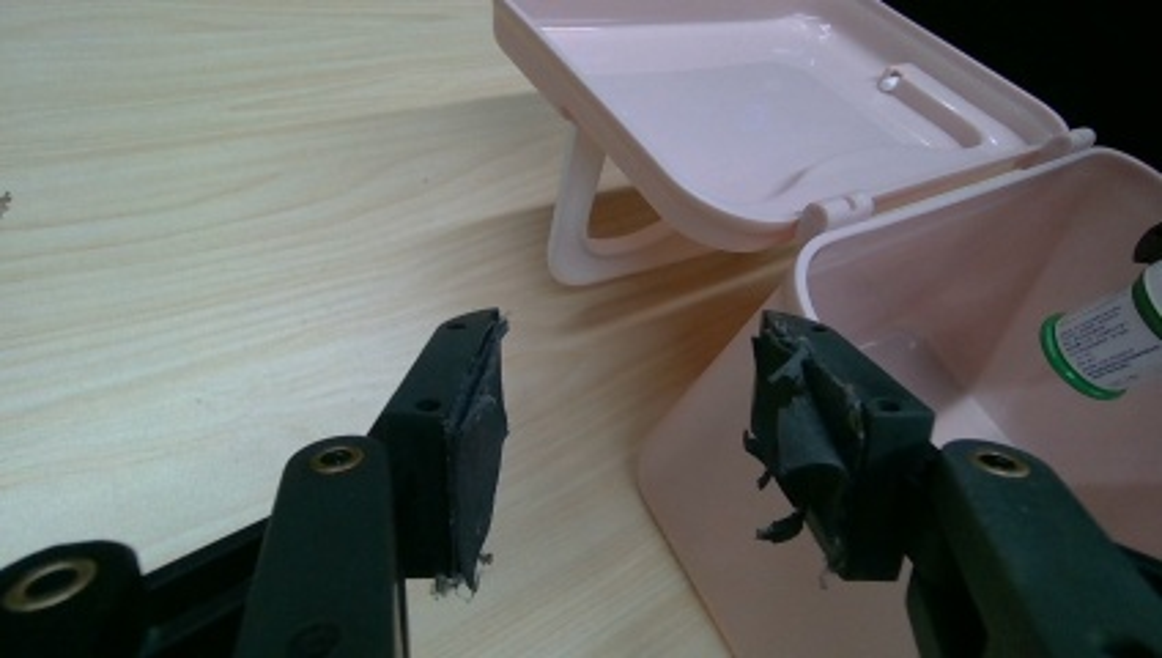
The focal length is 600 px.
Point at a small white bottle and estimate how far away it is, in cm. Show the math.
Pixel: (1100, 338)
Edge pixels: (1100, 303), (1140, 382)
Span in the image = sqrt((1140 - 1100)**2 + (382 - 303)**2) = 89 px
Real span ~ 3.3 cm
Distance from the camera = focal length * real span / span in the image = 600 * 3.3 / 89 = 22.2 cm
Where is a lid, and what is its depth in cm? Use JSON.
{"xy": [768, 108], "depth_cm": 26.5}
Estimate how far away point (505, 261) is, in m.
0.28
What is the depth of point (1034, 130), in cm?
25.6
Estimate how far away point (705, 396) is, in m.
0.19
